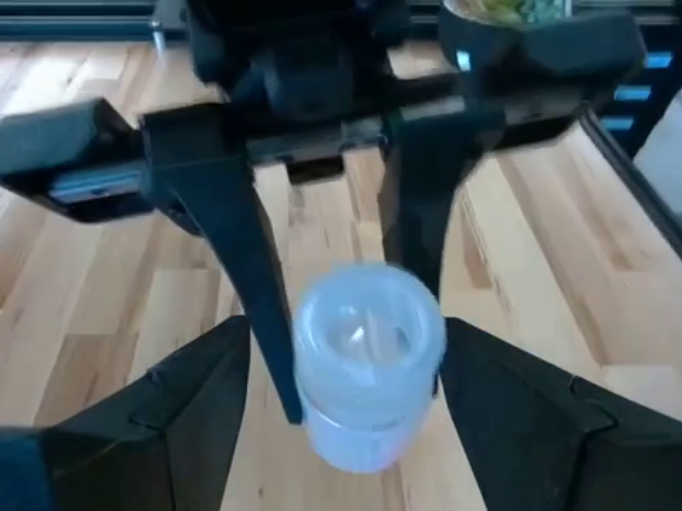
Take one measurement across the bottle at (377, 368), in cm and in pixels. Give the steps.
Physical size ≈ 2.9 cm
Edge pixels: (296, 368), (436, 368)
Apparent size = 436 − 296 = 140 px
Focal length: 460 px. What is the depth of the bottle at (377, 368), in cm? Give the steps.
Depth = focal length × physical size / apparent size = 460 × 2.9 / 140 = 9.5 cm
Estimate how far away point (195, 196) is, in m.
0.124
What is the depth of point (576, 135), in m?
0.407
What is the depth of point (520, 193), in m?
0.355
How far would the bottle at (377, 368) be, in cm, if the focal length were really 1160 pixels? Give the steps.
Depth = focal length × physical size / apparent size = 1160 × 2.9 / 140 = 24.0 cm
